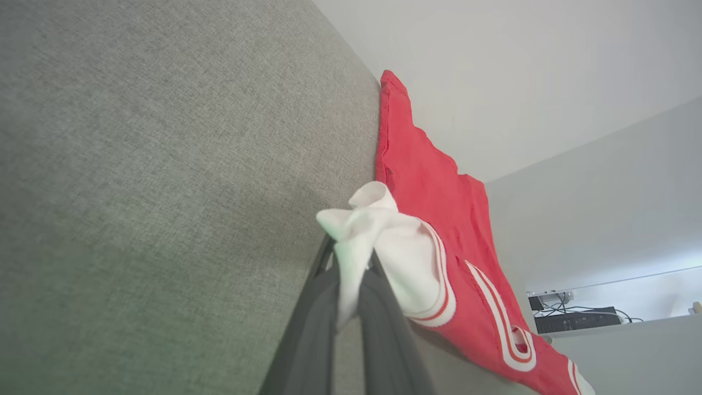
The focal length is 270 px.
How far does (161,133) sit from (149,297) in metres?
0.075

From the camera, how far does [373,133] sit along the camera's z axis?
0.281m

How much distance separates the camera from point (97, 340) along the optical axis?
94 mm

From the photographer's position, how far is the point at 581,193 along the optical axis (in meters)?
0.823

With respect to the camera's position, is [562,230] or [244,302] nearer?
[244,302]

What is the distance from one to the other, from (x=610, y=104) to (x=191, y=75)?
2.717ft

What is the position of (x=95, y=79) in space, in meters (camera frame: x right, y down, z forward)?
(-0.114, -0.049, 0.117)

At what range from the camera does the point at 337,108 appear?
0.247 meters

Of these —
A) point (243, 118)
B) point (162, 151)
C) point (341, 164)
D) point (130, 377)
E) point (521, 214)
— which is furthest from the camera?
point (521, 214)

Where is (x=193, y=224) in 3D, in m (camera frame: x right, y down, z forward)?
(-0.074, 0.017, 0.127)

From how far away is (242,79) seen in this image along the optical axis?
17.9 centimetres

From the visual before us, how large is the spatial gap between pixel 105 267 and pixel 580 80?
2.606 feet

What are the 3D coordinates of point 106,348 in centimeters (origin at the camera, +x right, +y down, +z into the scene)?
(-9.0, 6.0, 9.5)

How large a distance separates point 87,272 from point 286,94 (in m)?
0.157

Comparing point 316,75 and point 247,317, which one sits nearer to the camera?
point 247,317

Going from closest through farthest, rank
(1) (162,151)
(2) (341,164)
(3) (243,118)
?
1. (1) (162,151)
2. (3) (243,118)
3. (2) (341,164)

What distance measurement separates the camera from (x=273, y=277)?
0.148m

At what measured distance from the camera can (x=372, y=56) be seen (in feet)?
1.862

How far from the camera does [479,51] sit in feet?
1.776

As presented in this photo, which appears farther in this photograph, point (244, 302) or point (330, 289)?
point (244, 302)

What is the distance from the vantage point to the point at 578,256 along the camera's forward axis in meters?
1.094

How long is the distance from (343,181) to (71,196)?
0.505 feet

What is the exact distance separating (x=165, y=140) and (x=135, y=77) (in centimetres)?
3.5
